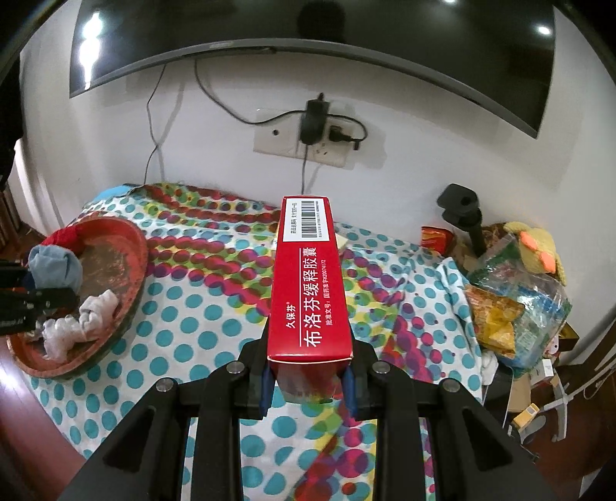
### Find the distance between the spot at x=442, y=197 and the camera. I need it in mm. Format: JSON
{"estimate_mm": 357}

### Find the distance between the red box at x=310, y=285 and the camera. I need it in mm. Format: JSON
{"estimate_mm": 97}

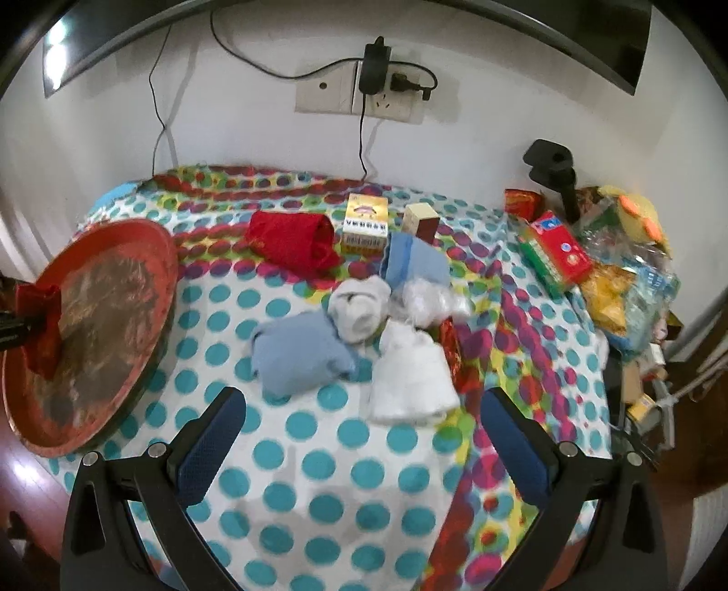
### Find the distance between the small box at x=420, y=223 and the camera. I need it in mm. Format: JSON
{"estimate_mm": 277}

### Find the distance between the black stand at x=552, y=167 and the camera. I need it in mm. Format: JSON
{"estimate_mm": 283}

